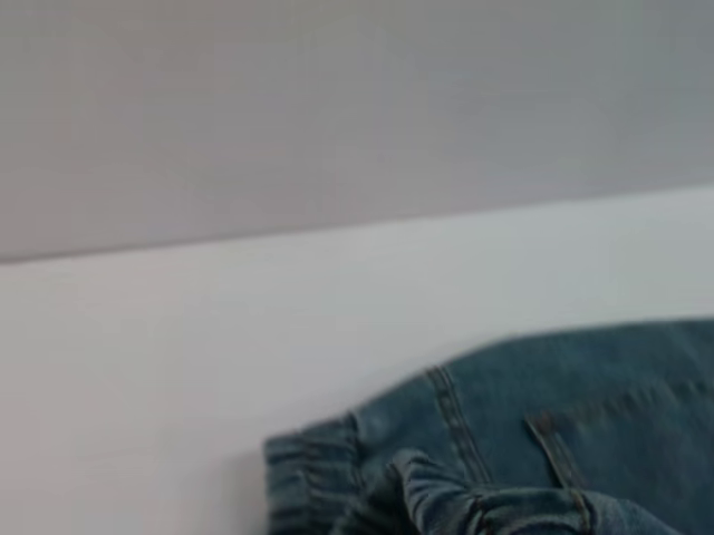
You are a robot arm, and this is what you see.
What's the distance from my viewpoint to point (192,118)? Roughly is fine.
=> The depth at point (192,118) is 35 cm.
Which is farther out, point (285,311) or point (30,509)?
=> Between point (285,311) and point (30,509), the one lying at greater depth is point (285,311).
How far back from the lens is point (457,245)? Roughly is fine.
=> In camera coordinates, point (457,245) has a depth of 42 cm.
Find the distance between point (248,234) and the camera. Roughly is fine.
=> Along the camera's viewing axis, point (248,234) is 41 cm out.
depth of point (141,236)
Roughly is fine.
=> The camera sees point (141,236) at a depth of 40 cm.
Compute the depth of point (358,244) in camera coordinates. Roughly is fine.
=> The distance between the lens and point (358,244) is 42 cm.
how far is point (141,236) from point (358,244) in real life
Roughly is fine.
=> The 3D distance between point (358,244) and point (141,236) comes to 13 cm.
